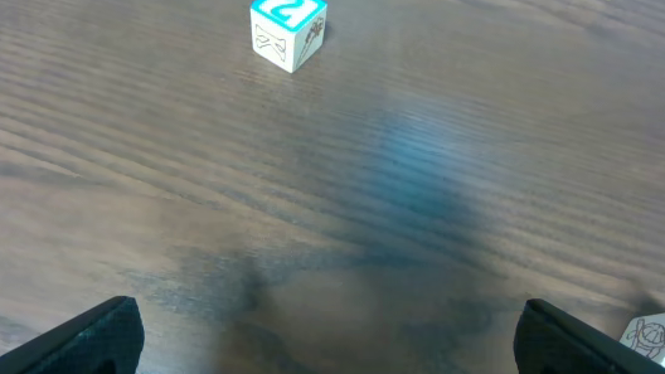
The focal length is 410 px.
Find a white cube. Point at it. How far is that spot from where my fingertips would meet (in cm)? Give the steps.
Where the fingertips would meet: at (321, 320), depth: about 9.5 cm
White cube: at (287, 11), depth: about 20.6 cm
Forward = object depth - fingertip depth = 20.6 - 9.5 = 11.1 cm
Right of the fingertips: about -1.8 cm
Down from the fingertips: about -11.6 cm
Distance = sqrt(forward^2 + right^2 + down^2) = sqrt(11.1^2 + (-1.8)^2 + (-11.6)^2) = 16.2 cm
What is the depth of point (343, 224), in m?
0.191
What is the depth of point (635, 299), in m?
0.189
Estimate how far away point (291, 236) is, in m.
0.186
